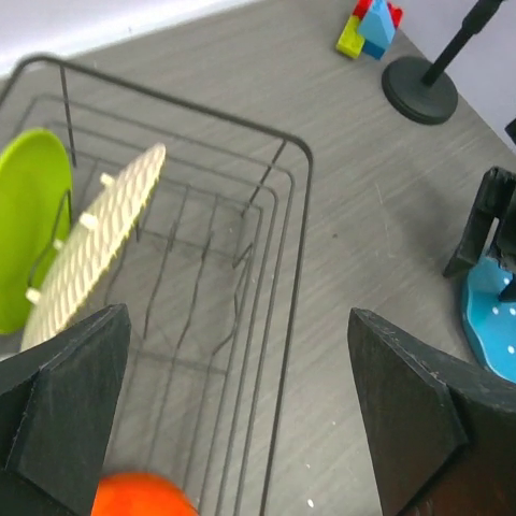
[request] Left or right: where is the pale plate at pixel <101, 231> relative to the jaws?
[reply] left
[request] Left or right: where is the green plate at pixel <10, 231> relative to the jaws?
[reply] left
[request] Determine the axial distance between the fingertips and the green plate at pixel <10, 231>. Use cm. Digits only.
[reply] 13.8
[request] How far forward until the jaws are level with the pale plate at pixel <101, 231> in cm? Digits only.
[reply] 11.0
